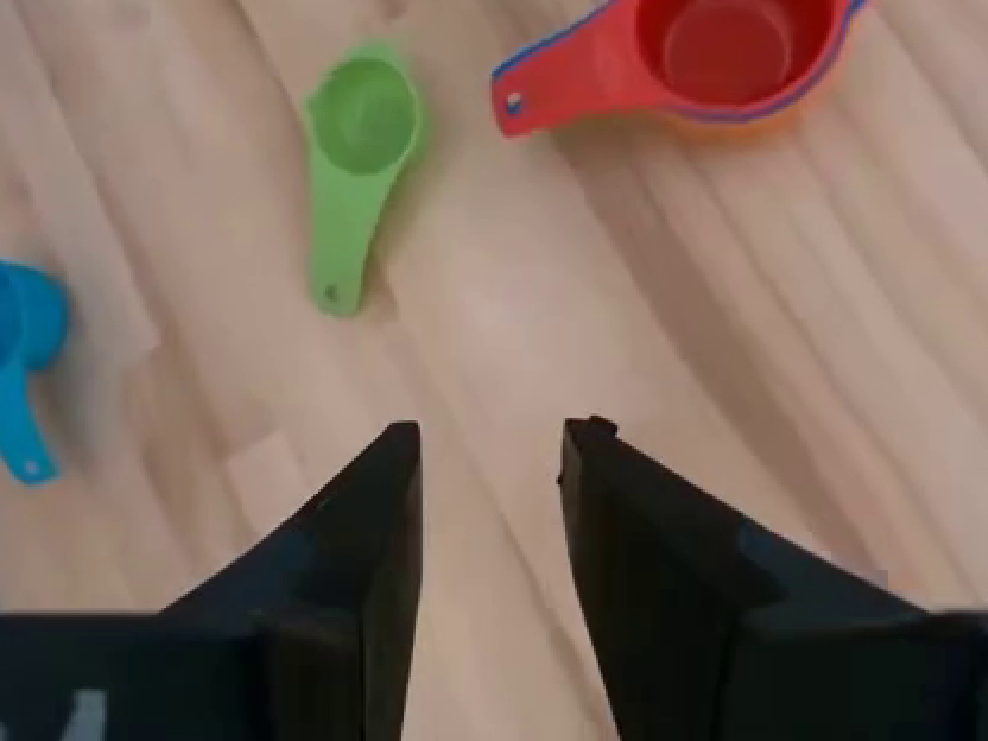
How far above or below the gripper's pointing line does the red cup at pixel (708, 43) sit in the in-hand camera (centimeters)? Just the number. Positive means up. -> 5.1
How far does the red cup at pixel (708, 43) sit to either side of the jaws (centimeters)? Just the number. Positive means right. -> 11.4
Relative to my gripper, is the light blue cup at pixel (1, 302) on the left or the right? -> left
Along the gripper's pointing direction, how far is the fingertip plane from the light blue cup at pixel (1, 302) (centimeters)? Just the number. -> 33.9
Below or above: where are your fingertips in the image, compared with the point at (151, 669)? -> above
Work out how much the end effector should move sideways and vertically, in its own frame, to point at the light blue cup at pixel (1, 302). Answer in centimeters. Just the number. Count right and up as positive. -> (-26.8, -9.7)
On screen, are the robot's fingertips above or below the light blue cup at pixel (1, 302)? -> below
